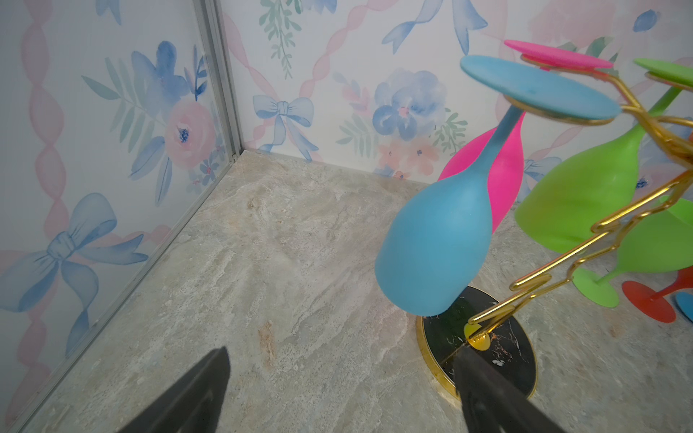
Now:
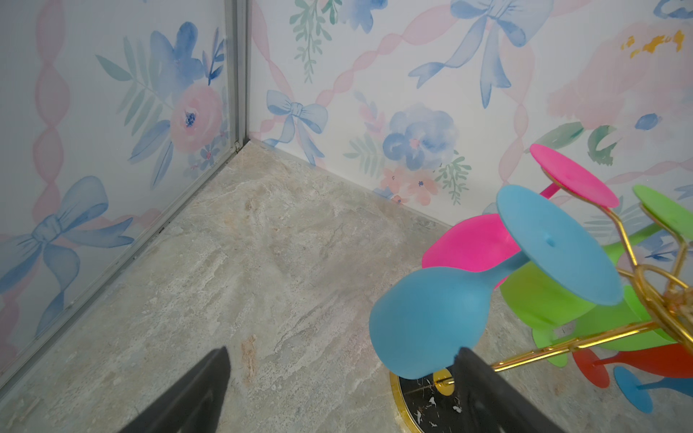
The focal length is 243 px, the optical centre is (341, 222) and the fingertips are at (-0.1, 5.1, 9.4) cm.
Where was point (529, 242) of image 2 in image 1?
[511, 91]
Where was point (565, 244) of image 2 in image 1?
[551, 91]
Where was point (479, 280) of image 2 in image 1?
[472, 174]
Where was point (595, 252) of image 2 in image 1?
[587, 91]
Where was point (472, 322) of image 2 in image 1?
[471, 221]
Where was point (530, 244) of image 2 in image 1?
[512, 92]
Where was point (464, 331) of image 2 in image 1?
[468, 233]
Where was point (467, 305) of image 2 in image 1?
[464, 204]
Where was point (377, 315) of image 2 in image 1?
[381, 257]
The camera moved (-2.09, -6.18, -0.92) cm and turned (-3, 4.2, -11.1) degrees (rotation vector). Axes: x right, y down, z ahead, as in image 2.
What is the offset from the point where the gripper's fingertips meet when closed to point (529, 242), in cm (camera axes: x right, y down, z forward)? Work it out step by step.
In image 1: (511, 91)
Lens distortion: small
With the camera's turn undone = (511, 91) rotated by (3, -4.2, 11.1) degrees = (512, 114)
Disparity in y = 114 - 242 = -128 px
Pixels from centre = 114 - 222 = -108 px
Depth = (focal length * move down - pixels from centre * move ahead) / disparity = (243 * (-6.18) - (-108) * (-0.92)) / (-128) = (-1501.74 - 99.36) / (-128) = -1601.1 / (-128) = 12.5 cm
Right of the camera = (x - centre x) * depth / focal length = (529 - 341) * 12.5 / 243 = 9.7 cm
Down from the camera = (y - centre y) * depth / focal length = (242 - 222) * 12.5 / 243 = 1.0 cm
Offset = (right, down, depth) - fingertips = (9.7, 1.0, 12.5) - (-0.1, 5.1, 9.4) = (9.8, -4.1, 3.1) cm
Between the fingers? no
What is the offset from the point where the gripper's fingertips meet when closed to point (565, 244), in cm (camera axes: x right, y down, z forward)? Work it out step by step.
In image 1: (551, 91)
Lens distortion: small
With the camera's turn undone = (551, 91) rotated by (3, -4.2, 11.1) degrees = (547, 123)
Disparity in y = 123 - 244 = -121 px
Pixels from centre = 123 - 222 = -99 px
Depth = (focal length * move down - pixels from centre * move ahead) / disparity = (243 * (-6.18) - (-99) * (-0.92)) / (-121) = (-1501.74 - 91.08) / (-121) = -1592.82 / (-121) = 13.2 cm
Right of the camera = (x - centre x) * depth / focal length = (565 - 341) * 13.2 / 243 = 12.2 cm
Down from the camera = (y - centre y) * depth / focal length = (244 - 222) * 13.2 / 243 = 1.2 cm
Offset = (right, down, depth) - fingertips = (12.2, 1.2, 13.2) - (-0.1, 5.1, 9.4) = (12.3, -3.9, 3.8) cm
Between the fingers? no
